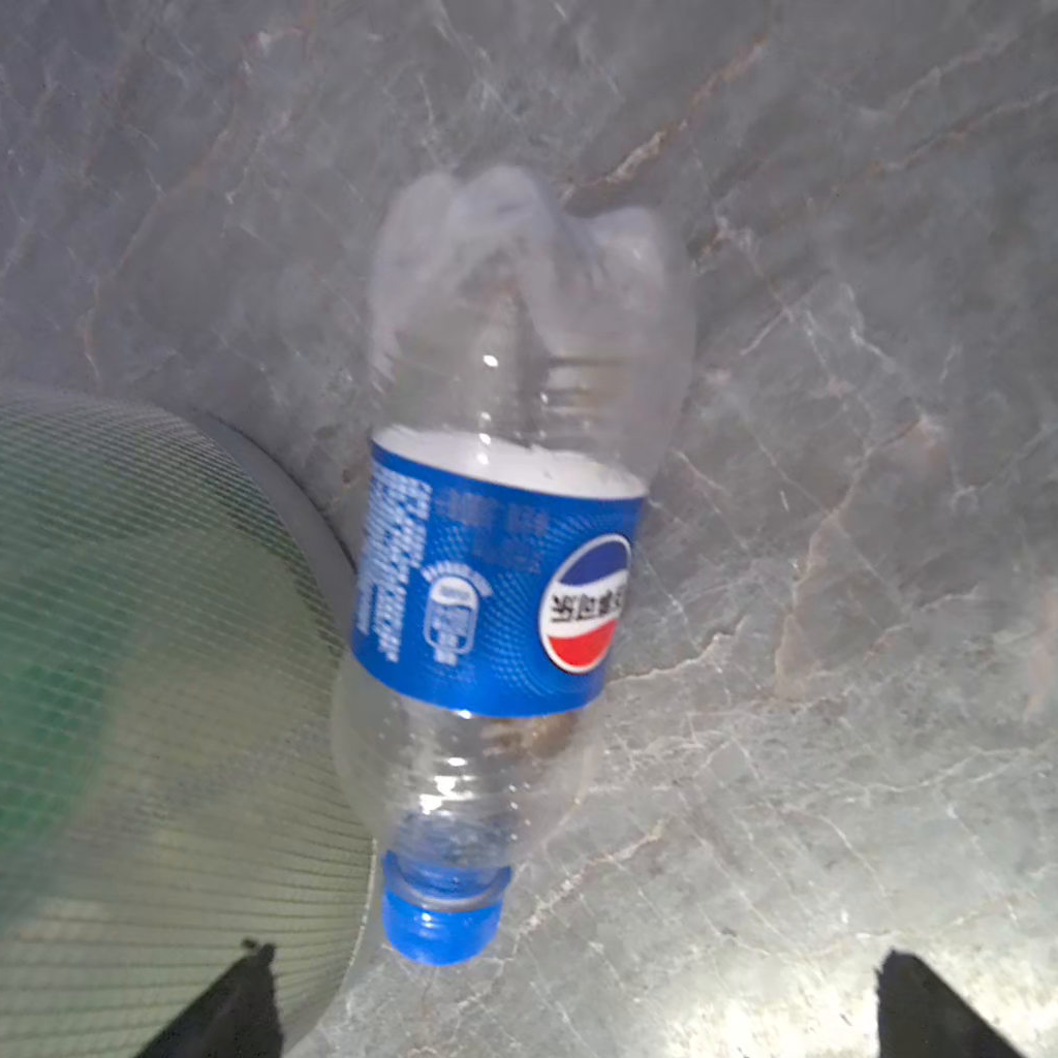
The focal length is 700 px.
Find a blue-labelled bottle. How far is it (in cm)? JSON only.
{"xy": [534, 312], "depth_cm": 11.8}
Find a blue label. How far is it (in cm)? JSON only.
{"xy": [493, 570], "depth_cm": 12.4}
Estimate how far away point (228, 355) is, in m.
0.218
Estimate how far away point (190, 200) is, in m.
0.217
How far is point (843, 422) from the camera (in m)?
0.149
